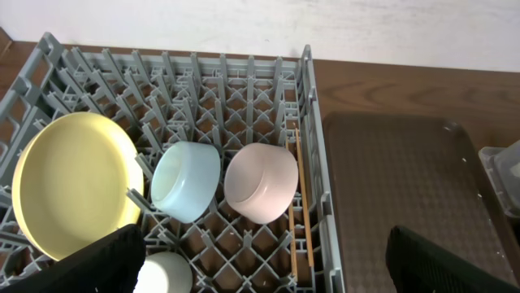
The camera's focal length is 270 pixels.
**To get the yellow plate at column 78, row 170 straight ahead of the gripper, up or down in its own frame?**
down

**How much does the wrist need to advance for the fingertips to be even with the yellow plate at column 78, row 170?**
211 millimeters

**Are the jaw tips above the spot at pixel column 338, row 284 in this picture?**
yes

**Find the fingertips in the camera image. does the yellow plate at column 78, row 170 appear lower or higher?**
higher

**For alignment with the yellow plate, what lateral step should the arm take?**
231 millimeters to the left

